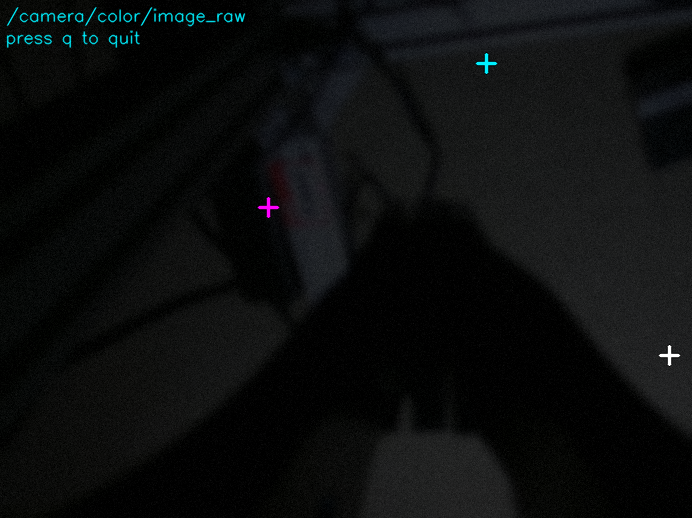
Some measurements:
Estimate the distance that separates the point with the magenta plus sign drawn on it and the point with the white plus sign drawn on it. Just about 613 millimeters.
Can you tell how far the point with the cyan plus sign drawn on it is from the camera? That's 581 millimeters.
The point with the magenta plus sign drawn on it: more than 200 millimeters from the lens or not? Yes.
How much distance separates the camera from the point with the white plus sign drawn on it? 738 millimeters.
